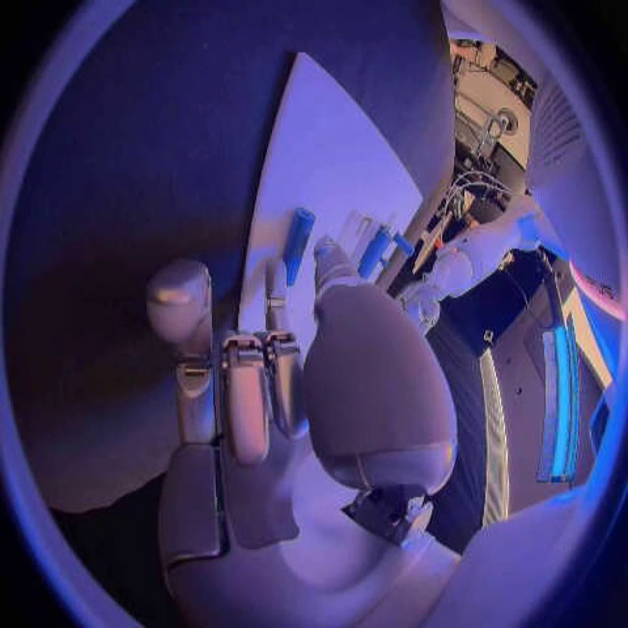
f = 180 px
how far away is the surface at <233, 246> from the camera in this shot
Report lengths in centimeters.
10.0 centimeters.

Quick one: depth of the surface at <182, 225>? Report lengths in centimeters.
6.9 centimeters.

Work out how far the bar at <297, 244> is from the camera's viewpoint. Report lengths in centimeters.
11.8 centimeters.

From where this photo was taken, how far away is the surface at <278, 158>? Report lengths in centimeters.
8.1 centimeters.

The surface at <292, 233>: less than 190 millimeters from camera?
Yes.

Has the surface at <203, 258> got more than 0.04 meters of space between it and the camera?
Yes.

